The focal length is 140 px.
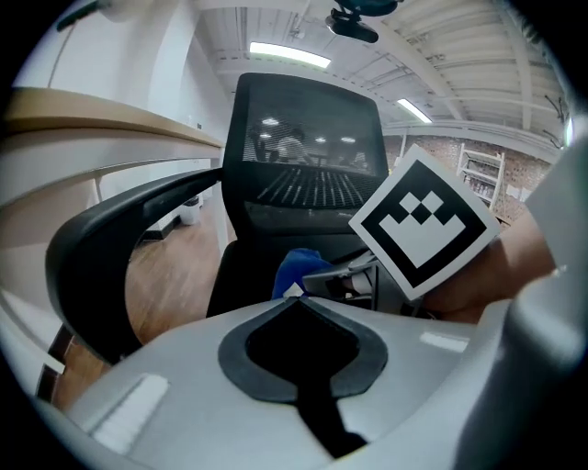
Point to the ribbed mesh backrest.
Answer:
(308, 155)

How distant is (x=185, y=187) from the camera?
0.497 feet

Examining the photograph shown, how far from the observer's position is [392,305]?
2.91 inches

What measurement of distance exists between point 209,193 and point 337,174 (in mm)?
2517

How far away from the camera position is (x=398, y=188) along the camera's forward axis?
2.56 inches

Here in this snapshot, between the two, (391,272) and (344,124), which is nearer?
(391,272)

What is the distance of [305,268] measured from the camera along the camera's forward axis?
0.185 m

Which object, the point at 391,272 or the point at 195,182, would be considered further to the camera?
the point at 195,182

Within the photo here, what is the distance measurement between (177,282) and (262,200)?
34.49 inches

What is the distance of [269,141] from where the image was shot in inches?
12.43

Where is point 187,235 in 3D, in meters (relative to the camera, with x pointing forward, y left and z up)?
(1.194, 1.075, -0.005)

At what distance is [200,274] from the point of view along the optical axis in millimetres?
821

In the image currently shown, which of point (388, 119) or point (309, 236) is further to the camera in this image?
point (388, 119)

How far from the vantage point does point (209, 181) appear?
23.5cm

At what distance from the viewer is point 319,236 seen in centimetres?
47.8

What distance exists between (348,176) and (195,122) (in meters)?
2.871

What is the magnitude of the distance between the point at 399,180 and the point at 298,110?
42.2cm

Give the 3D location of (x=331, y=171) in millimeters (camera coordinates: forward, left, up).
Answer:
(374, -104, 185)
